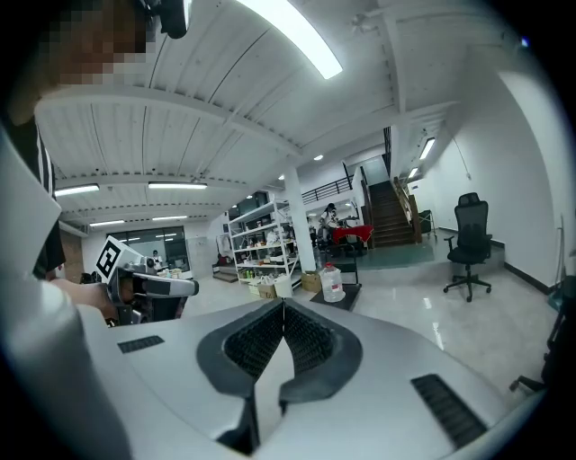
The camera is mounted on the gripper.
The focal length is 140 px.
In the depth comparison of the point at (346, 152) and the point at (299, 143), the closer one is the point at (299, 143).
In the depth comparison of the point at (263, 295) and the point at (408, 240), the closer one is the point at (263, 295).
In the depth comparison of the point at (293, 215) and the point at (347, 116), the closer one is the point at (347, 116).
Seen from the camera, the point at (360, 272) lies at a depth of two hundred twenty-three centimetres.
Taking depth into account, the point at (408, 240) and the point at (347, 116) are three hundred forty-four centimetres apart.
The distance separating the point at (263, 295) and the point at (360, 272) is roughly one hundred ninety-one centimetres.
